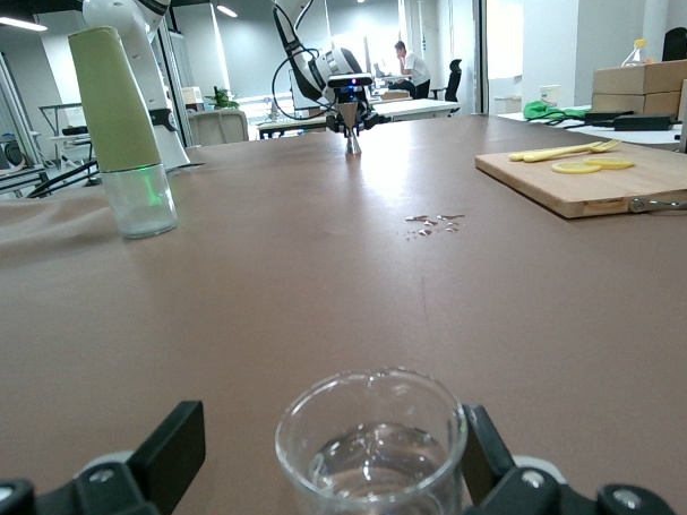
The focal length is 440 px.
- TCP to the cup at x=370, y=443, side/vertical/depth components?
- Right by 0.5 inches; down by 0.7 inches; forward by 0.4 inches.
